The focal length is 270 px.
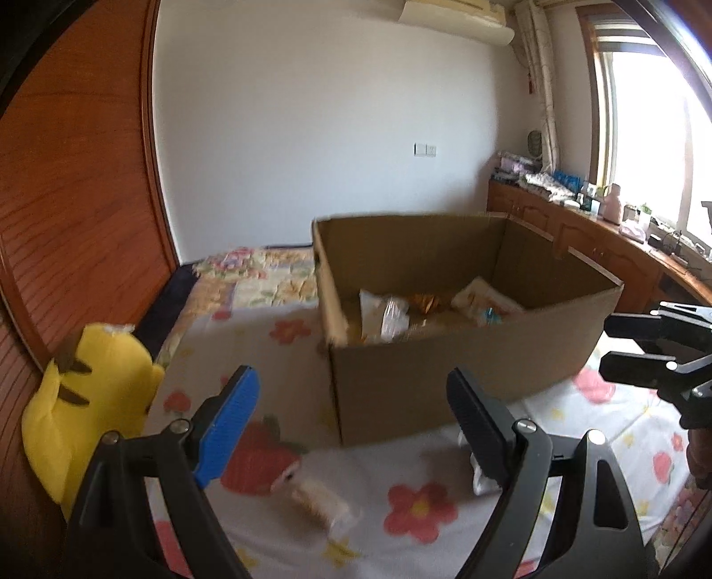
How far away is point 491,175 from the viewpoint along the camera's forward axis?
1863 millimetres

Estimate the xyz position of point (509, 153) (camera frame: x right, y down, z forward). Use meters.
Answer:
(1.210, -1.106, 1.666)

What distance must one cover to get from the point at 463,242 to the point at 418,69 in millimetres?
1840

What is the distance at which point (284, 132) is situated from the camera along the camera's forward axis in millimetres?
1548

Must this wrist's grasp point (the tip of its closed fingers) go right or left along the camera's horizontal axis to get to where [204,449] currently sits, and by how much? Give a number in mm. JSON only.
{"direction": "left", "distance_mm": 43}

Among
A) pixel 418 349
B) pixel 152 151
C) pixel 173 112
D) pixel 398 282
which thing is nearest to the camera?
pixel 418 349

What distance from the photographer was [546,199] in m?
1.332

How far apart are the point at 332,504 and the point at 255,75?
2.058 metres

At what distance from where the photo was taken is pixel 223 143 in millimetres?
1501

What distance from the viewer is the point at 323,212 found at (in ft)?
6.222

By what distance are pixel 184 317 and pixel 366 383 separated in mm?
720

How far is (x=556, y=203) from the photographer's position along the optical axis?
4.088 ft

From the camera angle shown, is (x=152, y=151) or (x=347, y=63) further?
(x=347, y=63)

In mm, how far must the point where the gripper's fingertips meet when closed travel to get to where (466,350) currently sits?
70

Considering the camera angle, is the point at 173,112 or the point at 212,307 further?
the point at 173,112

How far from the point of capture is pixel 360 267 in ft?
1.206

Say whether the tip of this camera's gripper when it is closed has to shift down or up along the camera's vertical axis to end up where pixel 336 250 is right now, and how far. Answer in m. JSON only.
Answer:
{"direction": "up", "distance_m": 0.093}

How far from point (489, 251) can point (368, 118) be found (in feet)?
5.383

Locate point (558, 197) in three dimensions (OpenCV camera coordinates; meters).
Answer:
(1.256, -0.602, 1.253)

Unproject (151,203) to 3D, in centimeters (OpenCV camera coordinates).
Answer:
(-71.6, -32.5, 72.7)

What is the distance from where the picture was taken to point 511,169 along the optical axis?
1.633 m

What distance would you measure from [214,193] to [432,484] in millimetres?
2040

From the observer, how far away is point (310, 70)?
1330 mm

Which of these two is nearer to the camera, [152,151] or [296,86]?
[152,151]

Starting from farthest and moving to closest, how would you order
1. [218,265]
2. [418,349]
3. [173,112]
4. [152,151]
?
[173,112] > [218,265] > [152,151] > [418,349]

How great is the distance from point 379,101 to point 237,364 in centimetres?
188.2

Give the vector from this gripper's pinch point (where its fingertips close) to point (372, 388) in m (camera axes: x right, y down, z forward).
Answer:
(0.011, 0.020, 0.024)
